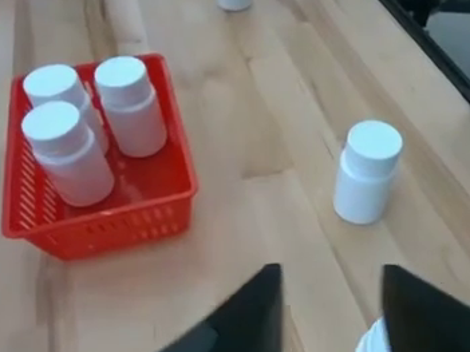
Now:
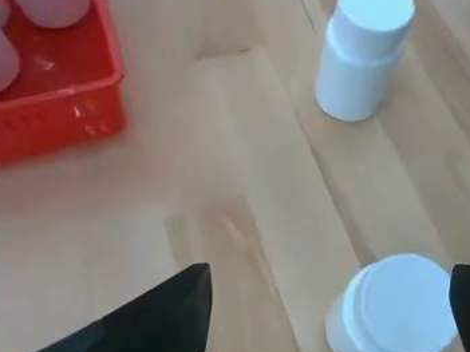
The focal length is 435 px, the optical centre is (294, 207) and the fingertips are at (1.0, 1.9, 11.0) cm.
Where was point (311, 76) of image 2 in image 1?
[330, 191]
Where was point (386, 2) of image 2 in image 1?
[382, 140]
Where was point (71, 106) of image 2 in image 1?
[156, 212]
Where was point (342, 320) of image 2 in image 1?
out of view
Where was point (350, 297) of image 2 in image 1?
out of view
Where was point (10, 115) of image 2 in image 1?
[111, 218]
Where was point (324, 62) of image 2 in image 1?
[339, 180]
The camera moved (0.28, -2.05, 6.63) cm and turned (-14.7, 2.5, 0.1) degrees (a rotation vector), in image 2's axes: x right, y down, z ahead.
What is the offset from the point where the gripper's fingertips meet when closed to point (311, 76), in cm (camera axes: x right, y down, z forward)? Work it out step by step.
Match in image 1: (330, 191)
Lens distortion: small
Corrected for the turn = (330, 191) rotated by (14.7, -2.5, -0.1) degrees = (312, 76)
Shift in x = 312 − 311 = 1 px, too small to triangulate
Estimated depth ≈ 26.5 cm
Right of the camera = (x − centre x) × depth ÷ focal length = (311 − 294) × 26.5 ÷ 435 = 1.0 cm
Down from the camera = (y − centre y) × depth ÷ focal length = (76 − 207) × 26.5 ÷ 435 = -8.0 cm
From the fingertips = (right, down, depth) − fingertips = (1.0, -8.0, 26.5) − (1.0, 1.9, 11.0) = (0.0, -9.9, 15.5) cm
Between the fingers? no
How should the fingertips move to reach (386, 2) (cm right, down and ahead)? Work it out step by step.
Match in image 1: (382, 140)
Lens distortion: small
Corrected for the turn = (382, 140) rotated by (14.7, -2.5, -0.1) degrees = (368, 19)
Shift in x = 368 − 386 = -18 px
Pixels from centre = 368 − 294 = 74 px
Depth = (focal length × move right − pixels from centre × move ahead) ÷ shift = (435 × 0.28 − 74 × 6.63) ÷ (-18) = (121.8 − 490.62) ÷ (-18) = -368.82 ÷ (-18) = 20.5 cm
Right of the camera ≈ 4.4 cm
Down from the camera ≈ -9.8 cm
From the fingertips = (right, down, depth) − fingertips = (4.4, -9.8, 20.5) − (1.0, 1.9, 11.0) = (3.4, -11.7, 9.5) cm
Between the fingers? no
